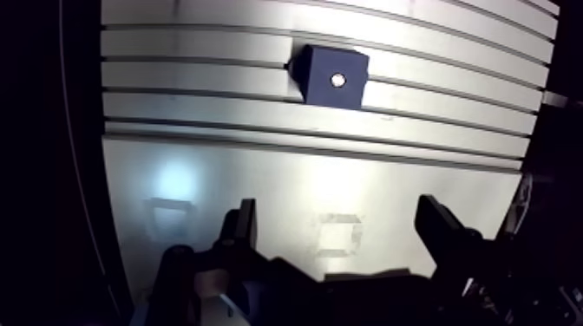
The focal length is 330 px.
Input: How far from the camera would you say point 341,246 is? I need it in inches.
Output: It's roughly 23.8 in from the lens.
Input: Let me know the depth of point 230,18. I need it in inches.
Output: Its depth is about 17.1 in.
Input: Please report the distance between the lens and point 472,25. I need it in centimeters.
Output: 43.8 cm.
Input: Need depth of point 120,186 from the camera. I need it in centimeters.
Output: Maybe 53.0 cm.
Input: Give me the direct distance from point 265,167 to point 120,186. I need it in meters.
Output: My estimate is 0.256 m.
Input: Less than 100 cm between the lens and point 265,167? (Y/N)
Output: Y.
